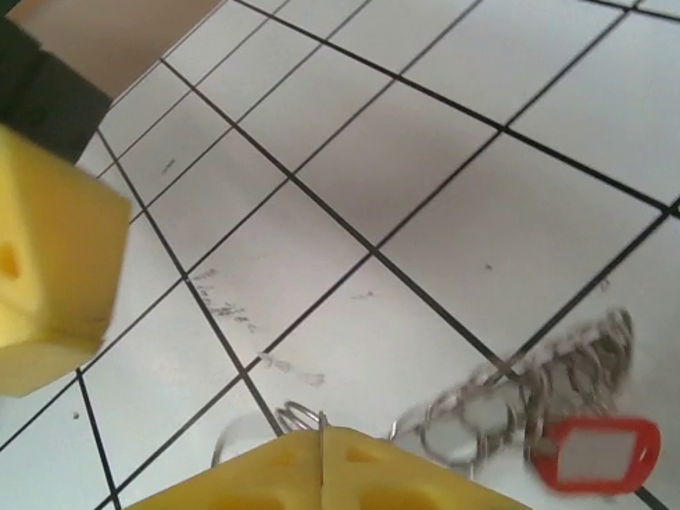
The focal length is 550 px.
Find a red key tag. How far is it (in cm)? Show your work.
Position in the image: (586, 453)
Opposite edges: (596, 416), (596, 492)
Apparent span = 492 − 416 = 76 px
Physical span ≈ 2.8 cm
Depth = focal length × physical span ÷ apparent span = 550 × 2.8 ÷ 76 = 20.3 cm
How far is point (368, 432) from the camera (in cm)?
25.3
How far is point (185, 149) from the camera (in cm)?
46.7
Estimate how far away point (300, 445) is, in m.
0.082
